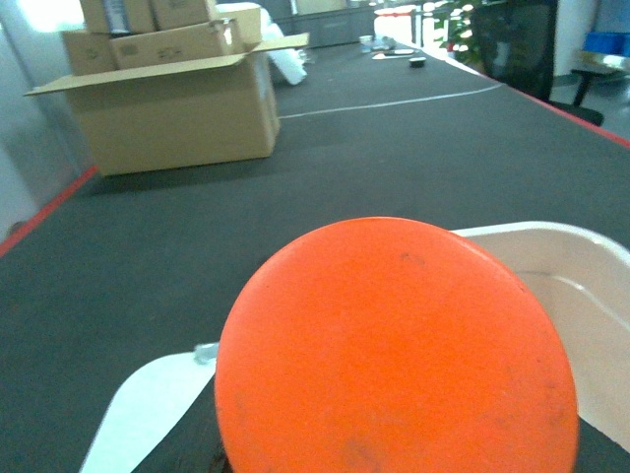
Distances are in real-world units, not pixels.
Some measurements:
The straight-line distance between the spot at (176, 449) and the spot at (197, 67) is 34.2 inches.
Of the spot at (502, 375) and the spot at (509, 199), nearest the camera position is the spot at (502, 375).
The spot at (256, 411) and the spot at (509, 199) are 28.9 inches apart.
The photo places the spot at (197, 67) at a depth of 31.6 inches.
The camera sees the spot at (289, 308) at a depth of 2.8 inches.
From the camera's viewpoint, the farther of the spot at (256, 411) and the spot at (51, 117) is the spot at (51, 117).
